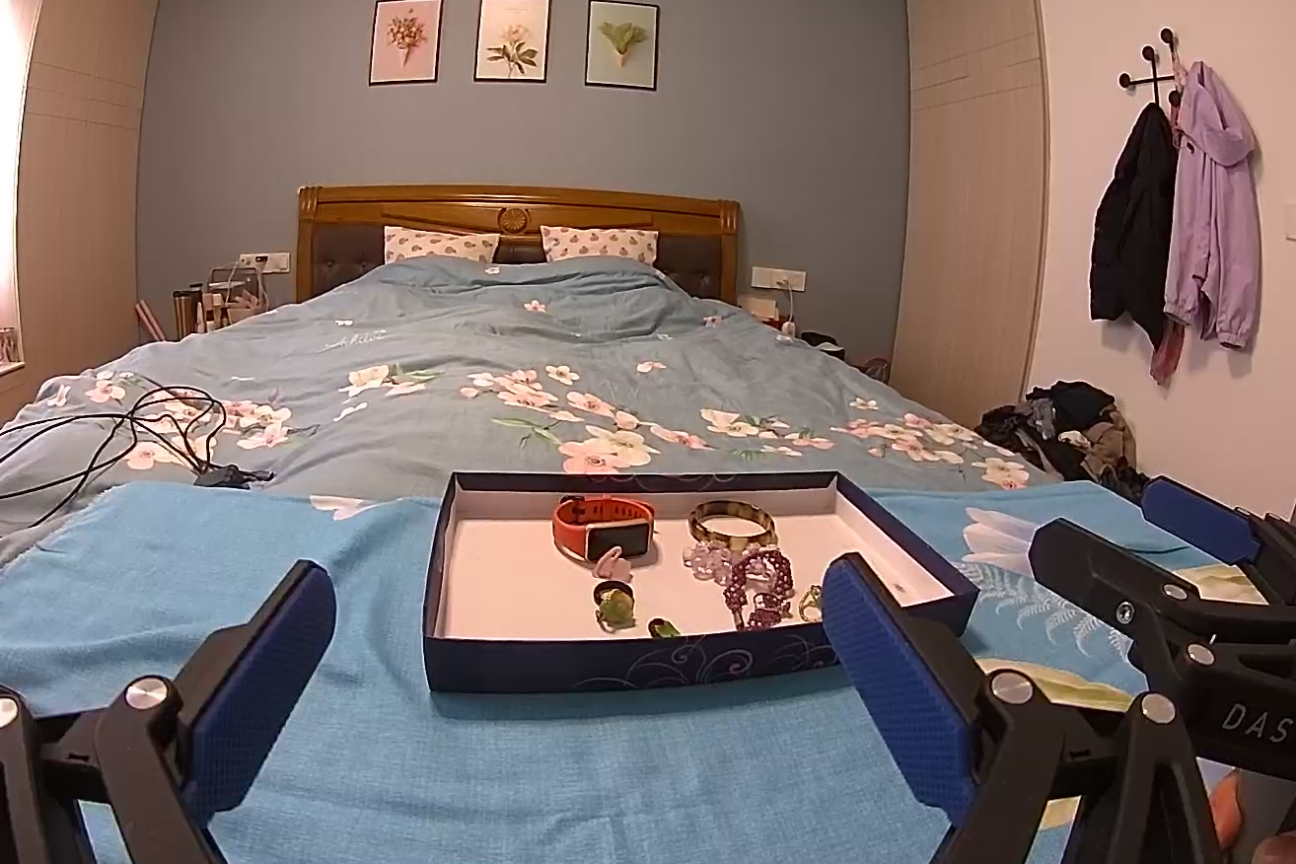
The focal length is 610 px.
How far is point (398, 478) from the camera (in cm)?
58.9
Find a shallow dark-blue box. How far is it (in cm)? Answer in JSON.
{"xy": [617, 666], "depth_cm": 25.0}
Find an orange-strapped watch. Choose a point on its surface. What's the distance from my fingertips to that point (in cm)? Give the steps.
Where the fingertips would meet: at (576, 549), depth ≈ 13.1 cm
Orange-strapped watch: at (603, 529), depth ≈ 36.1 cm
Ahead = object depth − fingertip depth = 36.1 − 13.1 = 23.0 cm
Right of the fingertips ≈ 1.6 cm
Down from the fingertips ≈ 4.8 cm
Distance = √(ahead² + right² + down²) = √(23.0² + 1.6² + 4.8²) = 23.5 cm
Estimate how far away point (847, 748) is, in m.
0.213
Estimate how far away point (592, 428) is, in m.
0.747
